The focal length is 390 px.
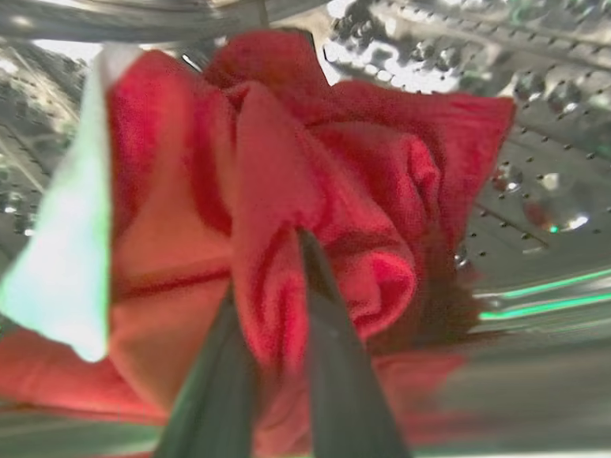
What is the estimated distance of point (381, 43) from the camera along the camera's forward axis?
268 mm

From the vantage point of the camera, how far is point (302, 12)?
11.14 inches

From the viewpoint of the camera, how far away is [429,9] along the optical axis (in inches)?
10.04

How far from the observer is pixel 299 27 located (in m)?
0.283

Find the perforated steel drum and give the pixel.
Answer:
[579,143]

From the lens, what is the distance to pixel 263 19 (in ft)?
0.933
